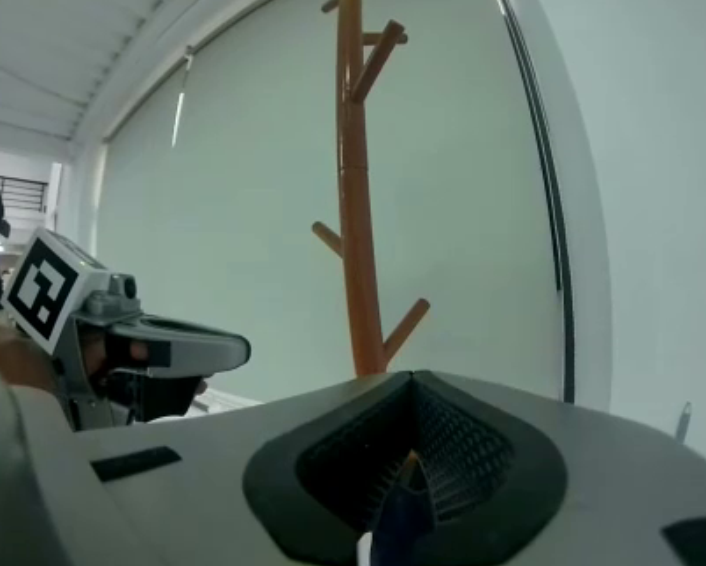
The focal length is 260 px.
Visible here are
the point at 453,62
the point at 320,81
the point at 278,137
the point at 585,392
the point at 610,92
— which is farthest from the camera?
the point at 278,137

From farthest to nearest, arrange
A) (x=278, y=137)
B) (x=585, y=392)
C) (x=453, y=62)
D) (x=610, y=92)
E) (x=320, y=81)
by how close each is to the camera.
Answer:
1. (x=278, y=137)
2. (x=320, y=81)
3. (x=453, y=62)
4. (x=585, y=392)
5. (x=610, y=92)

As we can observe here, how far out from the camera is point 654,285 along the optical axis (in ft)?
0.913

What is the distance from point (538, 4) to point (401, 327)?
0.725 m

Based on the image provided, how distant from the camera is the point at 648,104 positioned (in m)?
0.218

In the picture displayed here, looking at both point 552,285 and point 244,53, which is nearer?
point 552,285

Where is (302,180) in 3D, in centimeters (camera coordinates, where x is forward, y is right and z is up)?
(85.5, -17.6, 33.4)

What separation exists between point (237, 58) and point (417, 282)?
1317 millimetres

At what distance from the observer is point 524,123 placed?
20.16 inches

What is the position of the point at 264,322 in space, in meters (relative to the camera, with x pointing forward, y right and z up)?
(1.030, -0.334, -0.151)

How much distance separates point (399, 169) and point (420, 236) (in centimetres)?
20.5

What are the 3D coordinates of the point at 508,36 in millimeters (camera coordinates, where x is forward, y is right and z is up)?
(470, 411, 711)

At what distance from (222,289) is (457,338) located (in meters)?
0.950

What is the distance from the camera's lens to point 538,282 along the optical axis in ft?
1.875

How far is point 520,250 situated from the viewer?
1.907ft

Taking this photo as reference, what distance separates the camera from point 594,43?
0.241 meters

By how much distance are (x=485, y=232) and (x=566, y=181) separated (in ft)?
0.797

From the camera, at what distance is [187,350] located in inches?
7.74

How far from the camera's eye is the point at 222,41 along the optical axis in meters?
1.079

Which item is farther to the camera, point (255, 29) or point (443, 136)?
point (255, 29)

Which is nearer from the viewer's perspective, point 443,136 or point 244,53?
point 443,136

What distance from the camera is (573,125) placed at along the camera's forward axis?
339 millimetres

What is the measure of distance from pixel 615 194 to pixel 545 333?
0.413 m
